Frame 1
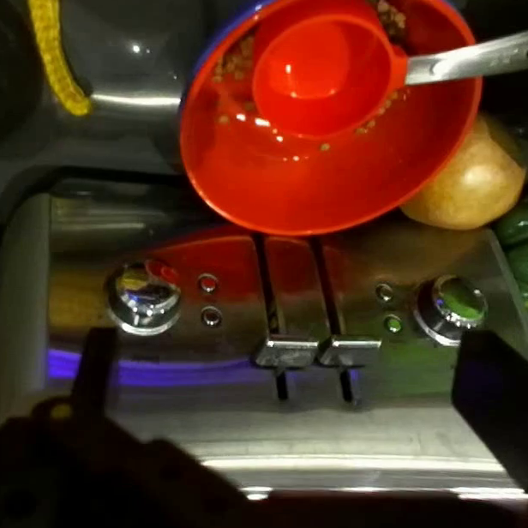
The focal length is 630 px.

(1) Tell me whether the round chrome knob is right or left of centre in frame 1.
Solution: Left
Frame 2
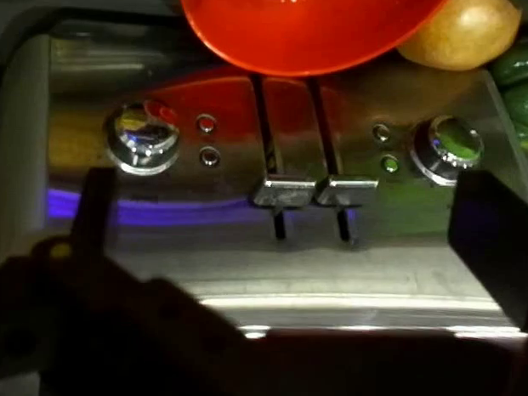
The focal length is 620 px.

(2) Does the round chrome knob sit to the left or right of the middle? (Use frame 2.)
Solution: Left
